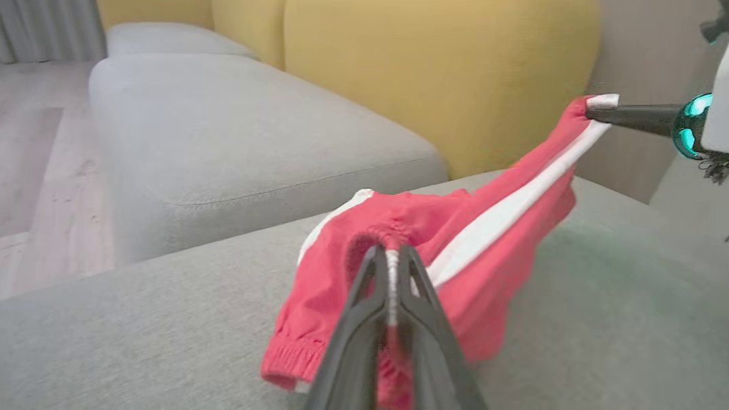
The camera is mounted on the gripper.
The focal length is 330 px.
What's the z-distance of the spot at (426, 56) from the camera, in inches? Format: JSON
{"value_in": 29.8}
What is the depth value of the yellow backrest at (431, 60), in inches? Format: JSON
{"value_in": 29.3}
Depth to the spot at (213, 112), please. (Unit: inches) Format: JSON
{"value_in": 25.2}
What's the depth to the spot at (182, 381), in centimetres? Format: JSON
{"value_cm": 17.8}
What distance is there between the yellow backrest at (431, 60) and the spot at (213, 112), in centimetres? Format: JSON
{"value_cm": 46.5}
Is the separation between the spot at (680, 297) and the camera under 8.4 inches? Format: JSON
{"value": false}
